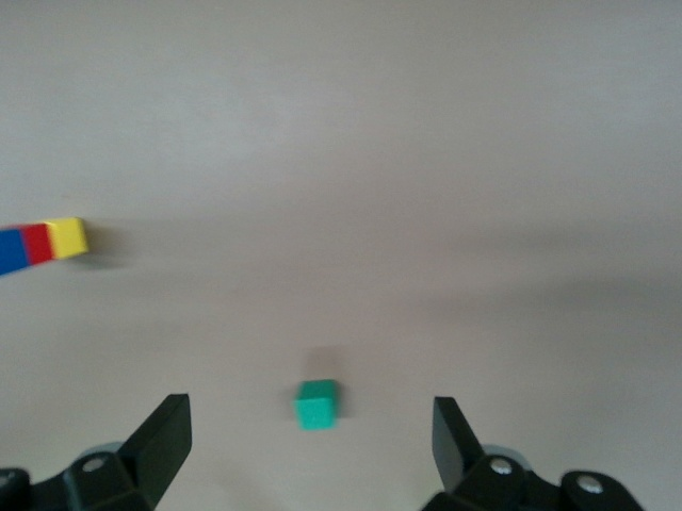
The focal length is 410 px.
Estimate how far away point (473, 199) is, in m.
0.518
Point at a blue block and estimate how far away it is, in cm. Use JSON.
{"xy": [13, 252], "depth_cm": 47.3}
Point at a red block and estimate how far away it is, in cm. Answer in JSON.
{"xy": [34, 234], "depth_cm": 50.4}
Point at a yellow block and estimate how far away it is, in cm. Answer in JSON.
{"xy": [67, 233], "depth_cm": 55.5}
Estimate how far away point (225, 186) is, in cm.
54.8
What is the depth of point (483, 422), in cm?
59.9
